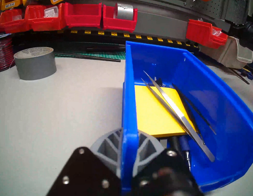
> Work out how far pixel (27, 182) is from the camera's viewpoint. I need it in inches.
3.4 inches
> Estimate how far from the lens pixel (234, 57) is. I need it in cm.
40.1 centimetres
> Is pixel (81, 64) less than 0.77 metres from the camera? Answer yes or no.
yes
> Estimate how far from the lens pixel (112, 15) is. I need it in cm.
42.1 centimetres
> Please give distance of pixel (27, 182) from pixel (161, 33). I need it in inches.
24.0 inches
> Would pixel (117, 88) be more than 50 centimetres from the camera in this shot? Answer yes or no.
no
